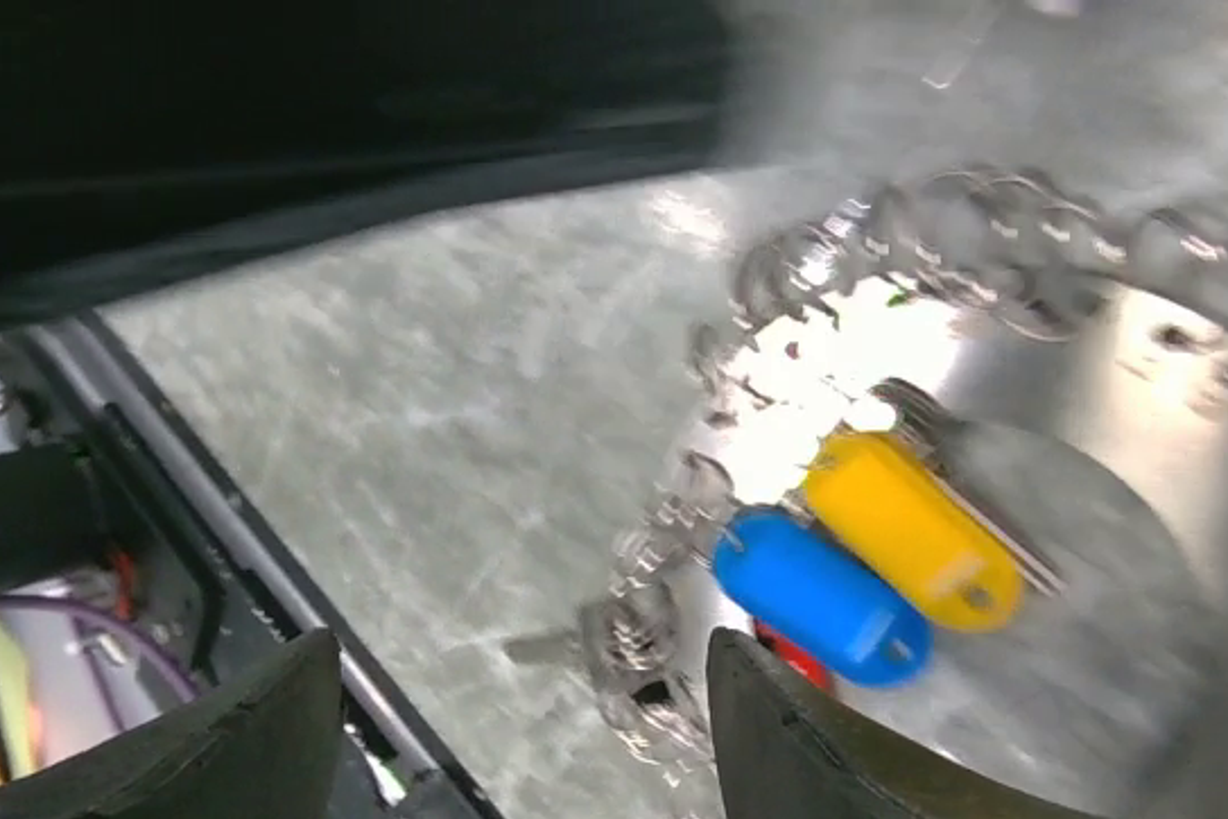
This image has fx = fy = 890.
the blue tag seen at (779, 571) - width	2 centimeters
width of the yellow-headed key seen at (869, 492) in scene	2 centimeters
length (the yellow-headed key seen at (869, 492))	5 centimeters
